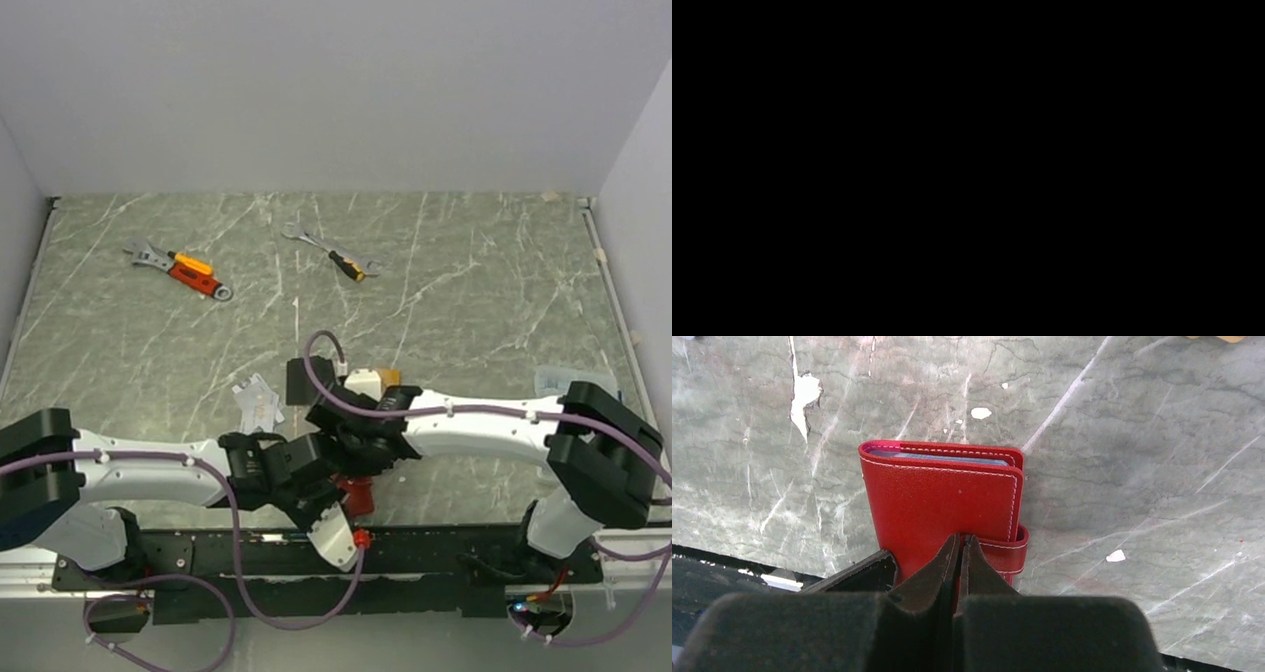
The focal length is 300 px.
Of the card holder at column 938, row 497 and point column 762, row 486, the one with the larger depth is point column 762, row 486.
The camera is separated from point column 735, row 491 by 18 centimetres.
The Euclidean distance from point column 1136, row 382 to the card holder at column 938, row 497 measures 9 centimetres.
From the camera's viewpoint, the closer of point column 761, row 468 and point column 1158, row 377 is point column 1158, row 377.
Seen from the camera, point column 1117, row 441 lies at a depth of 13 centimetres.
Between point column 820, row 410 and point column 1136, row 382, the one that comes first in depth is point column 1136, row 382.
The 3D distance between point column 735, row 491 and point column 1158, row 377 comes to 22 centimetres.
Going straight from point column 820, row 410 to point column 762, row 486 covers 7 centimetres.
